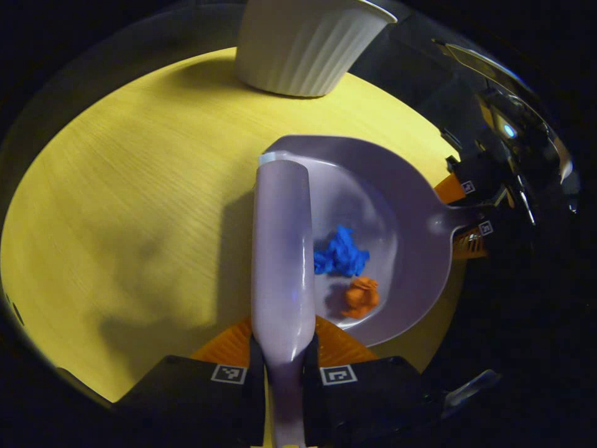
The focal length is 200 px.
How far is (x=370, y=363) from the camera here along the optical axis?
65 millimetres

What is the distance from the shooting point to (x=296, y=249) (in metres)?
0.12

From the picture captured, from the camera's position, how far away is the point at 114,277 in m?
0.12

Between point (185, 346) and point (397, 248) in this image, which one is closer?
point (185, 346)

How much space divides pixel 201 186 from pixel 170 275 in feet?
0.31

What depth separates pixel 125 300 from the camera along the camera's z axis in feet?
0.37

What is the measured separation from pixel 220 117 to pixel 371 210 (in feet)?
0.67

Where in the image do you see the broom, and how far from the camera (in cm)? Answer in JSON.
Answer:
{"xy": [282, 249], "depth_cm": 11.3}

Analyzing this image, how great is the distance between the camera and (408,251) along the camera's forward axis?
180mm

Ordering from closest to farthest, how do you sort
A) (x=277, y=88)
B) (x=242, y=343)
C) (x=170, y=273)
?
(x=242, y=343), (x=170, y=273), (x=277, y=88)

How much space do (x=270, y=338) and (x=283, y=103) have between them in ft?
0.95

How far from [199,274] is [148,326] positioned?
78 millimetres

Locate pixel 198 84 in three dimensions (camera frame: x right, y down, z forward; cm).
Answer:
(-14.5, -24.5, 20.4)

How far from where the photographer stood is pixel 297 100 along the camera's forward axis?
0.766 feet

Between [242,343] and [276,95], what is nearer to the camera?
[242,343]

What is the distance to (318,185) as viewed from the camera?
0.17m

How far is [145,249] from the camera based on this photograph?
134mm

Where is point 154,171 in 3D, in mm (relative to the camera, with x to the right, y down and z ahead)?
(-142, -61, 154)
